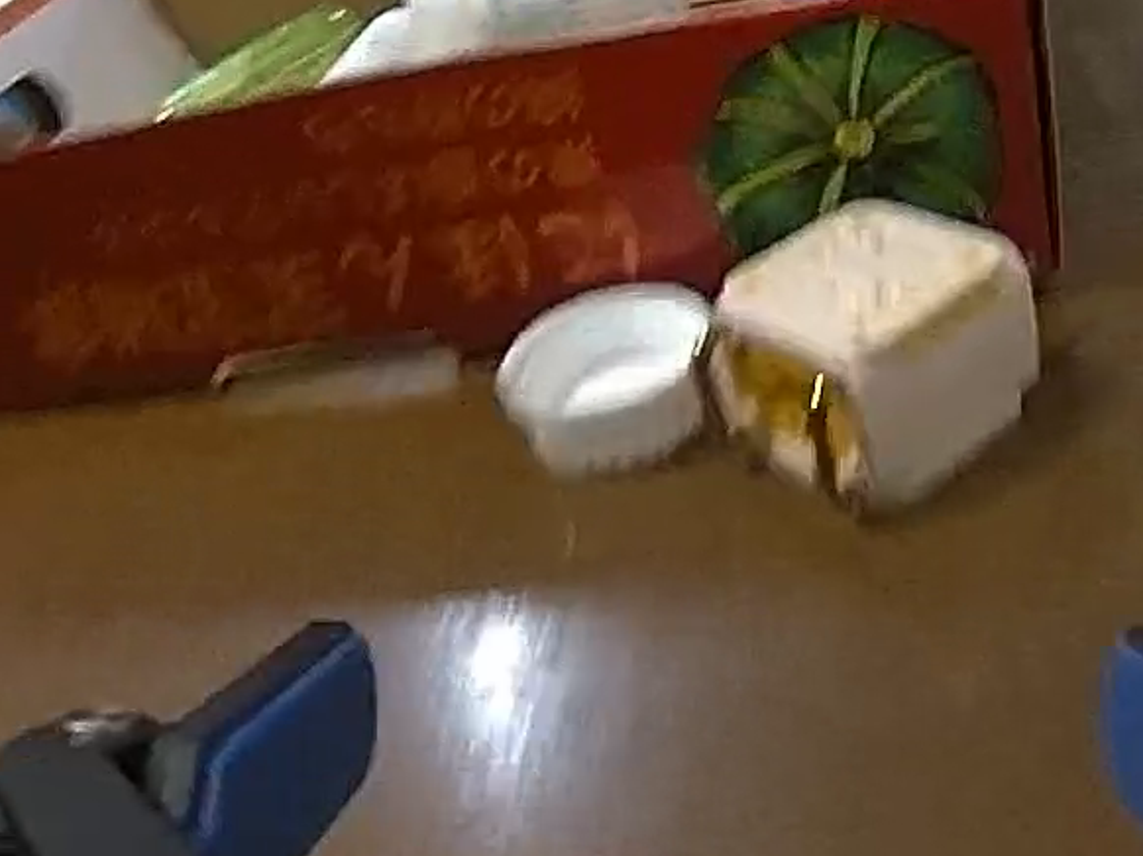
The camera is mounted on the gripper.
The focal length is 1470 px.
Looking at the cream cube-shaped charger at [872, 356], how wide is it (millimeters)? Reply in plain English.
The cream cube-shaped charger at [872, 356] has a width of 57 millimeters.
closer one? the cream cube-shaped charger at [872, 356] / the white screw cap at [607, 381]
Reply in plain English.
In the depth comparison of the cream cube-shaped charger at [872, 356] and the white screw cap at [607, 381], the closer one is the cream cube-shaped charger.
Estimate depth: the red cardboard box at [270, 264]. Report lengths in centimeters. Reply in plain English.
From where the picture was taken, the red cardboard box at [270, 264] is about 30.4 centimeters away.
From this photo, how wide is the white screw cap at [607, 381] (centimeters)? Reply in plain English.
The real-world width of the white screw cap at [607, 381] is close to 3.8 centimeters.
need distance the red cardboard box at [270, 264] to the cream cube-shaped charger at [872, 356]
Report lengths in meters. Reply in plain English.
distance from the red cardboard box at [270, 264] to the cream cube-shaped charger at [872, 356] is roughly 0.143 meters
